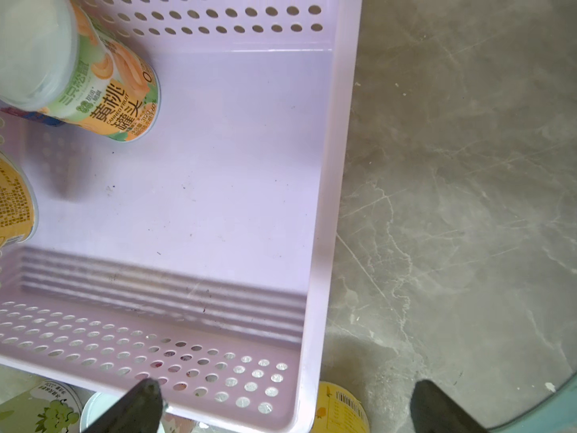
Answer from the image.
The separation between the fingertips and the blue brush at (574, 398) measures 0.238 m.
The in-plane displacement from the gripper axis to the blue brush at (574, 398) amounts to 0.210 m right and 0.093 m down.
